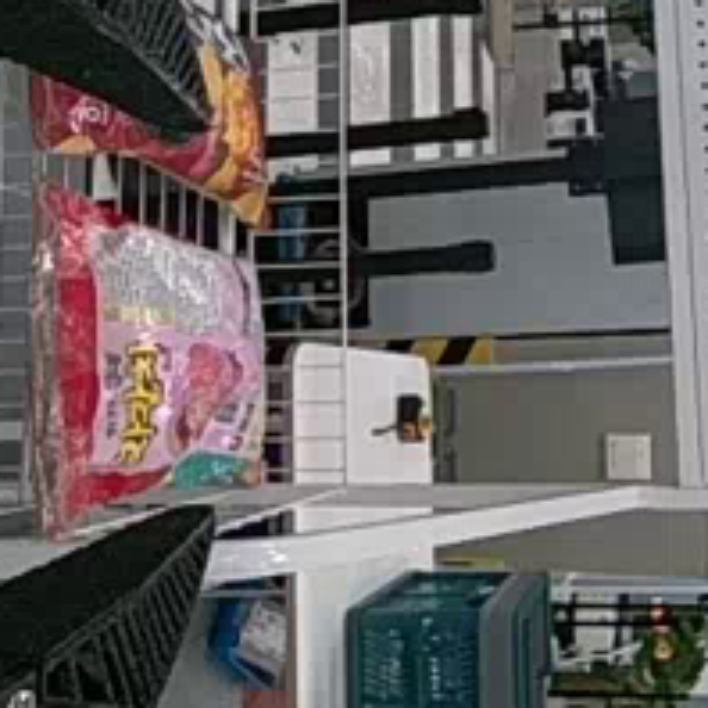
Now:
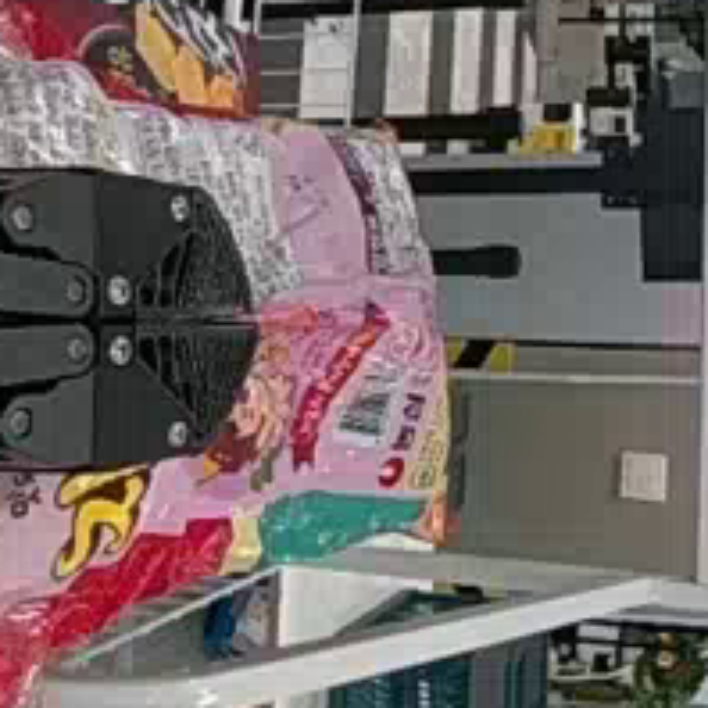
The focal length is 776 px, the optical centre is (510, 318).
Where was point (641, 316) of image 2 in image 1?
[615, 300]
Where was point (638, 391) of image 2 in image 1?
[617, 376]
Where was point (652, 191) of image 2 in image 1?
[616, 178]
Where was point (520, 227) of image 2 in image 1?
[492, 222]
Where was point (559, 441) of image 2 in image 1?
[544, 431]
